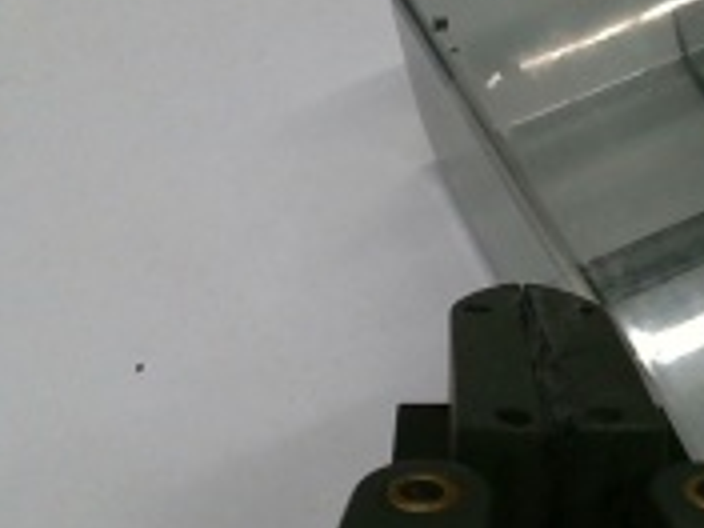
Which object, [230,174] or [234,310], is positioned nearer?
[234,310]

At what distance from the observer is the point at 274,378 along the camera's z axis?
17.6 cm

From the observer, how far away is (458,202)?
0.617 ft

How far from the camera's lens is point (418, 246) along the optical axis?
0.185 metres

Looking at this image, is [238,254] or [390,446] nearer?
[390,446]

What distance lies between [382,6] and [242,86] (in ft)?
0.134

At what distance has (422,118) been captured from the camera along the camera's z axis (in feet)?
0.646

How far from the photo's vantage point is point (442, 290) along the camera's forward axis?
0.178 meters

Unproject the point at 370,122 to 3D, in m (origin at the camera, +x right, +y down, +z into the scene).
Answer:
(0.005, -0.032, 0.207)

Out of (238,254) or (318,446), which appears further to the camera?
(238,254)

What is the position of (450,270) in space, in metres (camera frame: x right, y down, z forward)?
(0.021, 0.001, 0.180)

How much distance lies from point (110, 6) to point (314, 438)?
0.470 feet

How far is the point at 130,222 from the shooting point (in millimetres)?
207

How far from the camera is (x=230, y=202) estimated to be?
0.204 metres

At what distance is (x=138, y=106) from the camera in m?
0.227

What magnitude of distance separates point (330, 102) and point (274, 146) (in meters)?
0.017

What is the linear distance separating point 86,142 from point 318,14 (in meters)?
0.066

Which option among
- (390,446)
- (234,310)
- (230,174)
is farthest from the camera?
(230,174)

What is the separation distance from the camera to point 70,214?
0.212 metres

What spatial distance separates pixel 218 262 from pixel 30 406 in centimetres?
4.8

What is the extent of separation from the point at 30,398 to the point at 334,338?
6.5 centimetres

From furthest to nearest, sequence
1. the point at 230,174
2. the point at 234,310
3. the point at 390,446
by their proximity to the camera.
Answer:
the point at 230,174 > the point at 234,310 > the point at 390,446

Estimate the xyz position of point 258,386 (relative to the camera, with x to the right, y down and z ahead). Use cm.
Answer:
(-1.8, 2.5, 17.6)
